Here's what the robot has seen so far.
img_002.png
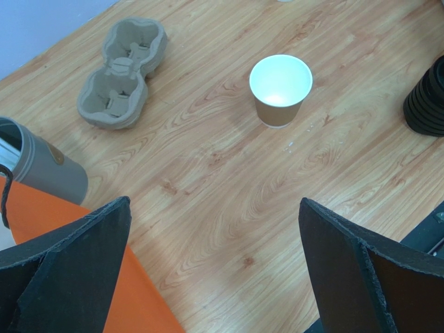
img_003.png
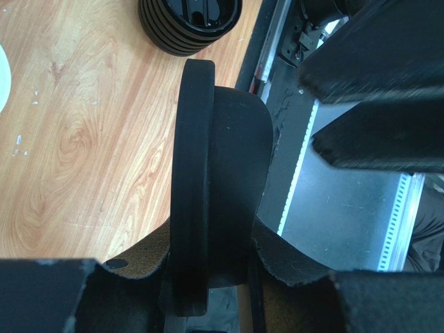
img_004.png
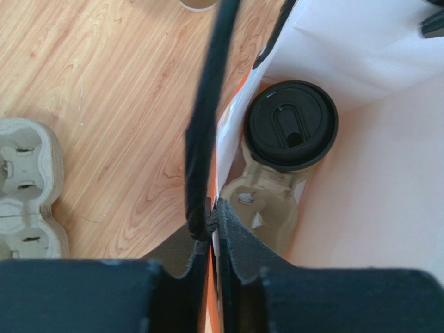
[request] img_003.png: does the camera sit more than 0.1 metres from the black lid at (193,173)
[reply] No.
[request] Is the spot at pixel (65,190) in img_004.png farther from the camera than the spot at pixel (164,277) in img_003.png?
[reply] Yes.
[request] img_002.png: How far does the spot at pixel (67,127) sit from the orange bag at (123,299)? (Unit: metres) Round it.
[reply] 0.36
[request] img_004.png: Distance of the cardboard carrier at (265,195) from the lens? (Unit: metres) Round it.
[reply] 0.36
